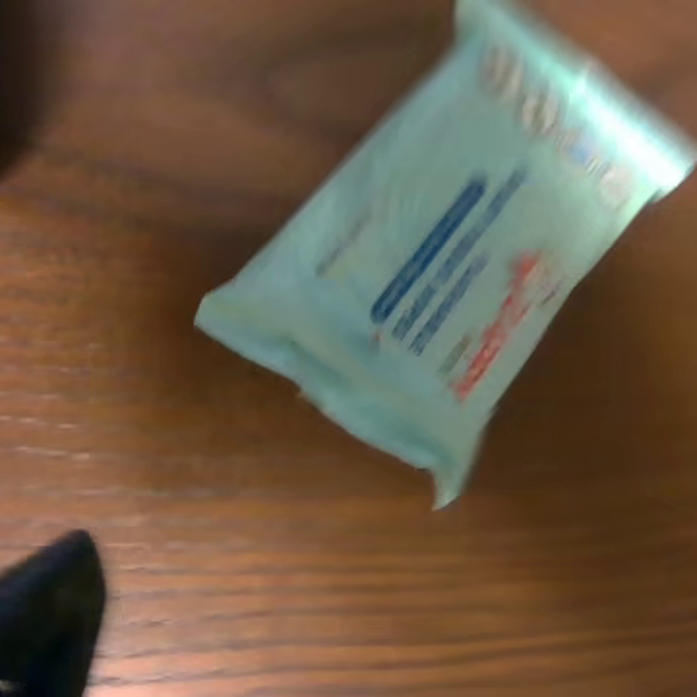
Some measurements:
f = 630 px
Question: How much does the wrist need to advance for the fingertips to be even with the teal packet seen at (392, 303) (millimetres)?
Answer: about 94 mm

